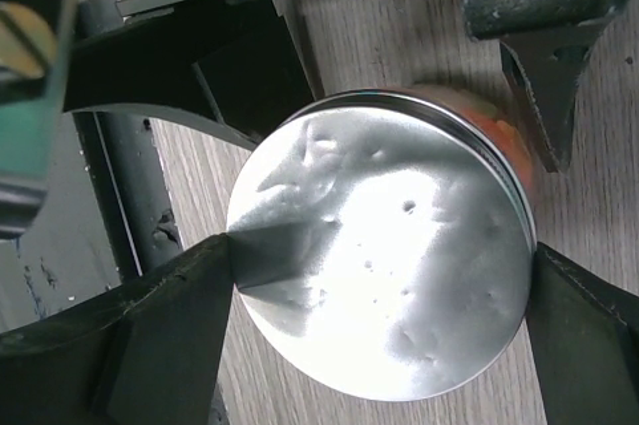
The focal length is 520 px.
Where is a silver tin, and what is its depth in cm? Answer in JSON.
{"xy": [383, 233], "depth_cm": 12.9}
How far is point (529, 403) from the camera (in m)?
0.227
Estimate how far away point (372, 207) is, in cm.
12.8
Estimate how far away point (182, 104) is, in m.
0.146
